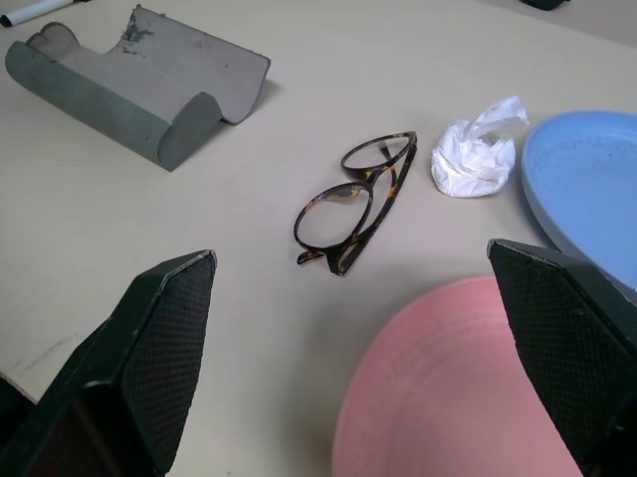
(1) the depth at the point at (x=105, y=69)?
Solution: Looks like 31.9 cm.
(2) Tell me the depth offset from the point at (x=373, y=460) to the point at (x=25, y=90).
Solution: Roughly 13.7 cm.
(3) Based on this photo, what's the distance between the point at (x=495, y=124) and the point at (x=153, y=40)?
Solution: 28.7 cm
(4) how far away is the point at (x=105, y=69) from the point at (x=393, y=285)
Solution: Close to 28.8 cm.
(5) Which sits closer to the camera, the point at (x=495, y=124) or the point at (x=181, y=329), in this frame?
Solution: The point at (x=181, y=329) is closest.
